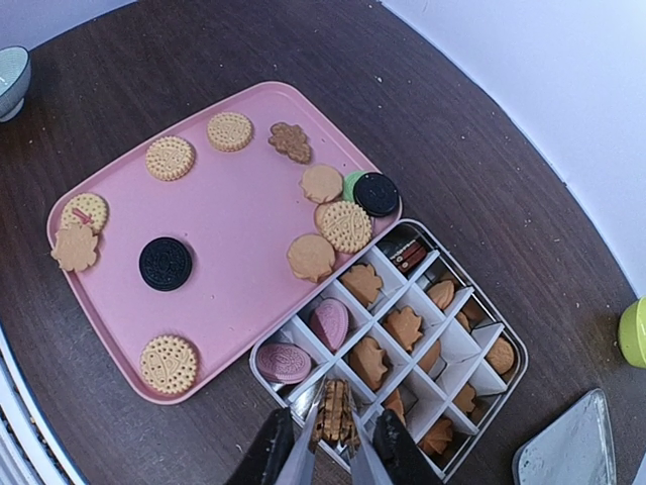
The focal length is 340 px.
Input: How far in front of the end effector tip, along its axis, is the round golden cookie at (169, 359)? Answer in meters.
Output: 0.116 meters
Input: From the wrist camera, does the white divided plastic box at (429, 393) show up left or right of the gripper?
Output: Right
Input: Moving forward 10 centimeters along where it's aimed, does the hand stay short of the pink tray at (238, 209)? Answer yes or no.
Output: Yes
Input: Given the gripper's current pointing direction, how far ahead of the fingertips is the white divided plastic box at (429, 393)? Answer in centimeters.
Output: 11.5 centimeters
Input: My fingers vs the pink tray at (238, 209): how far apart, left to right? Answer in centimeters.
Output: Left: 8.5 centimeters
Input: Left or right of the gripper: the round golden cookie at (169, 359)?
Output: Left
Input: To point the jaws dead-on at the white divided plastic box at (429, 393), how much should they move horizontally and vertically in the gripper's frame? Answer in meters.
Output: Right: 0.079 meters; down: 0.125 meters
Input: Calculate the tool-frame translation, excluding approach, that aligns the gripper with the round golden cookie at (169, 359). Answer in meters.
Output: Left: 0.126 meters; down: 0.093 meters
